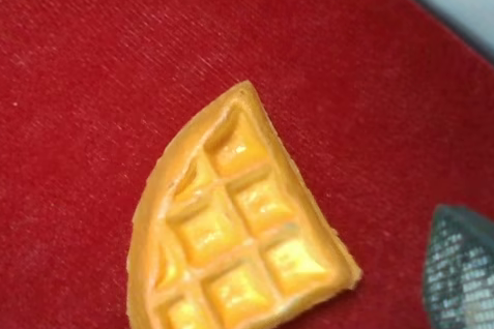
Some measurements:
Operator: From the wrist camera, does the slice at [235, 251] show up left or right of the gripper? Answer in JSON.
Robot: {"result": "right"}
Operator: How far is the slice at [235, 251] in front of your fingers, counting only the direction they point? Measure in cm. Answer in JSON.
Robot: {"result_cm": 7.7}
